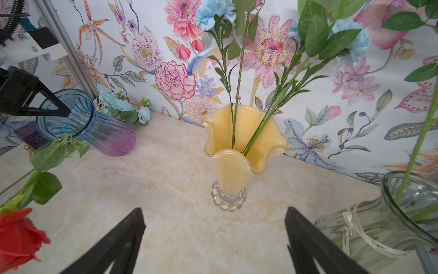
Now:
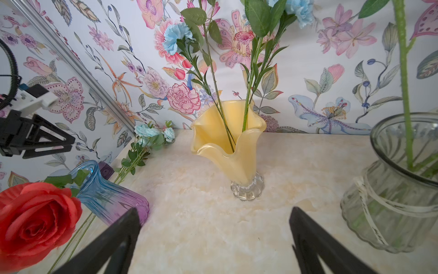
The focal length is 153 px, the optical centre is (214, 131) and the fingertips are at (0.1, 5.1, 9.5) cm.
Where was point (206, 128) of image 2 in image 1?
[217, 128]
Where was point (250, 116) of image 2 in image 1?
[273, 131]
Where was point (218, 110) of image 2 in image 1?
[231, 112]
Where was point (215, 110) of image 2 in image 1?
[228, 110]
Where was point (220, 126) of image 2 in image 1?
[228, 129]
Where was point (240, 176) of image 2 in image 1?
[238, 188]
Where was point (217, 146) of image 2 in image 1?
[243, 157]
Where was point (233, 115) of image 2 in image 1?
[245, 122]
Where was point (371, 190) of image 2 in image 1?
[360, 227]
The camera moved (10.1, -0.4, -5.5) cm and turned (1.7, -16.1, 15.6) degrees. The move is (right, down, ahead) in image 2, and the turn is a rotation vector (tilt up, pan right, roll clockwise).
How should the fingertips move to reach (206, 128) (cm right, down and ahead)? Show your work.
Match in image 1: (217, 128)
Lens distortion: small
Corrected for the turn = (217, 128) rotated by (-1.7, 16.1, -15.6) degrees = (261, 126)
Disparity in x = 261 - 206 = 55 px
Pixels from centre = 261 - 214 = 47 px
Depth = (focal length × move right - pixels from centre × move ahead) / disparity = (153 × 10.1 - 47 × (-5.5)) / 55 = (1545.3 - (-258.5)) / 55 = 1803.8 / 55 = 32.8 cm
Right of the camera = (x - centre x) × depth / focal length = (206 - 214) × 32.8 / 153 = -1.7 cm
Down from the camera = (y - centre y) × depth / focal length = (128 - 131) × 32.8 / 153 = -0.6 cm
Offset = (right, down, depth) - fingertips = (-1.7, -0.6, 32.8) - (0.1, 5.1, 9.5) = (-1.8, -5.7, 23.3) cm
Between the fingers? no
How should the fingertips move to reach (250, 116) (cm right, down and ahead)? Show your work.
Match in image 1: (273, 131)
Lens distortion: small
Corrected for the turn = (273, 131) rotated by (-1.7, 16.1, -15.6) degrees = (327, 111)
Disparity in x = 327 - 250 = 77 px
Pixels from centre = 327 - 214 = 113 px
Depth = (focal length × move right - pixels from centre × move ahead) / disparity = (153 × 10.1 - 113 × (-5.5)) / 77 = (1545.3 - (-621.5)) / 77 = 2166.8 / 77 = 28.1 cm
Right of the camera ≈ 6.7 cm
Down from the camera ≈ -2.6 cm
Offset = (right, down, depth) - fingertips = (6.7, -2.6, 28.1) - (0.1, 5.1, 9.5) = (6.6, -7.7, 18.6) cm
Between the fingers? no
